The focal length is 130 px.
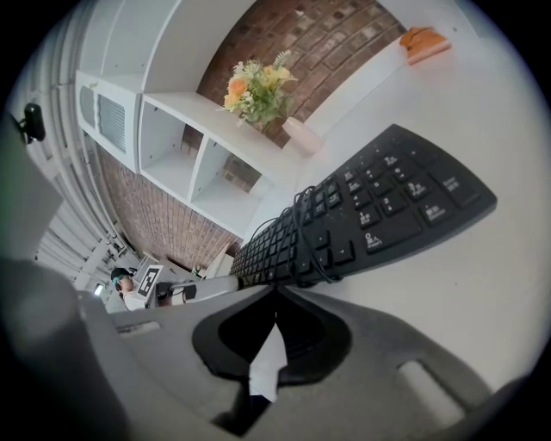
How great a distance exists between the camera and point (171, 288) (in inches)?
5.92

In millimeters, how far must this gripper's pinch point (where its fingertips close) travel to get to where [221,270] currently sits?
993

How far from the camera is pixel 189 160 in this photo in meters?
0.49

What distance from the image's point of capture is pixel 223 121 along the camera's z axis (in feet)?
0.99

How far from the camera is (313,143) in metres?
0.33

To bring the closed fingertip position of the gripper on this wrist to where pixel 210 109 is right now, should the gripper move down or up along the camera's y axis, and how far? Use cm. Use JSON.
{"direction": "up", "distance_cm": 39.6}

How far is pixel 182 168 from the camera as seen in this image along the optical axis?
0.45 metres

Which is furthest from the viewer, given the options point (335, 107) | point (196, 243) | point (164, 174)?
point (196, 243)

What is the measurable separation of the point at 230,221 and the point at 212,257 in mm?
1176

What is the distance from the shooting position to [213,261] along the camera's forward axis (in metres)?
1.43

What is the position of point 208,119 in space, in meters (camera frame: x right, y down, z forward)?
(-0.178, -0.265, 0.262)

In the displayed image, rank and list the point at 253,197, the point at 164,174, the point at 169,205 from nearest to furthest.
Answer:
1. the point at 164,174
2. the point at 253,197
3. the point at 169,205

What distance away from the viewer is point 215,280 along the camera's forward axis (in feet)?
0.53

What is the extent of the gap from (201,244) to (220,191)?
0.97 meters

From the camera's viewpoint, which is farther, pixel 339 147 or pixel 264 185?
pixel 264 185

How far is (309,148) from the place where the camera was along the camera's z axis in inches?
13.48

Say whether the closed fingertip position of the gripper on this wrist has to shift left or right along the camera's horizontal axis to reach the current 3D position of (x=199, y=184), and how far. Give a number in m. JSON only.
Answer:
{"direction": "left", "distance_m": 0.254}

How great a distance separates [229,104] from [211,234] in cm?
105.3

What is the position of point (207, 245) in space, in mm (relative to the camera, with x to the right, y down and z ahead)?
(-708, 242, 1222)

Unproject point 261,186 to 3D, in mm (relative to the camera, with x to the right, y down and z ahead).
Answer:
(-73, -159, 576)

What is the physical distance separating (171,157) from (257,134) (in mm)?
393

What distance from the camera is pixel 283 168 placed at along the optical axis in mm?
355

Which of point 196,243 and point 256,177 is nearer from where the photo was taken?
point 256,177

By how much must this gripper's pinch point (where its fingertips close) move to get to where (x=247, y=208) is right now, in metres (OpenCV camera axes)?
(-0.125, -0.108, 0.459)

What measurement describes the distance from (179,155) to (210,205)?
30.5 centimetres

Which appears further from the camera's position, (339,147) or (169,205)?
(169,205)

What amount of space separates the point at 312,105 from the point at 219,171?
18.47 inches
